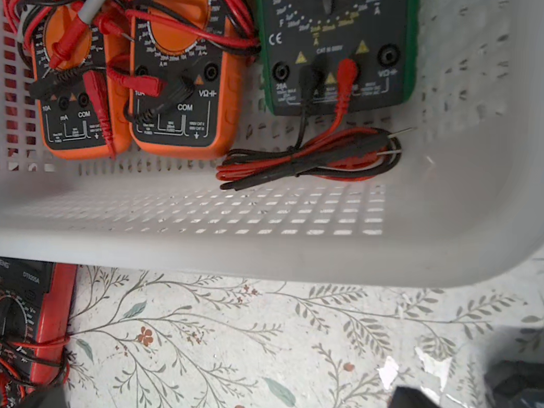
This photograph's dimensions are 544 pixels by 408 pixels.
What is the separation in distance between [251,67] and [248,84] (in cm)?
1.1

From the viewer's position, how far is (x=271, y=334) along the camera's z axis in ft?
0.824

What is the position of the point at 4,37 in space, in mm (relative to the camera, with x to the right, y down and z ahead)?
(-223, -130, 269)

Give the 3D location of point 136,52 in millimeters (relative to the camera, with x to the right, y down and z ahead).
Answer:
(-93, -96, 229)

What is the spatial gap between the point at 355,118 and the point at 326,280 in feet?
0.398

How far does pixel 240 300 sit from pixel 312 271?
132 millimetres

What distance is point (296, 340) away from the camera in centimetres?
24.6

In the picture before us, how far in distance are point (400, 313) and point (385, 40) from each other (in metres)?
0.147

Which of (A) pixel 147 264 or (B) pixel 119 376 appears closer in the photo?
(A) pixel 147 264

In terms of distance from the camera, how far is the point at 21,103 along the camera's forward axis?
0.278 metres

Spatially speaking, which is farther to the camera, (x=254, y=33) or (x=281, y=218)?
(x=254, y=33)

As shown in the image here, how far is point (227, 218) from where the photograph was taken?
178 mm

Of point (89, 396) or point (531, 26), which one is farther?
point (89, 396)

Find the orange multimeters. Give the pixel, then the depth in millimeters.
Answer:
(179, 63), 219 millimeters

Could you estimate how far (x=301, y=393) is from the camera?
0.804 ft

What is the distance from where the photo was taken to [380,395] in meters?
0.230

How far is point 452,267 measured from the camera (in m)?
0.127

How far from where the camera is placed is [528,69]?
0.119m
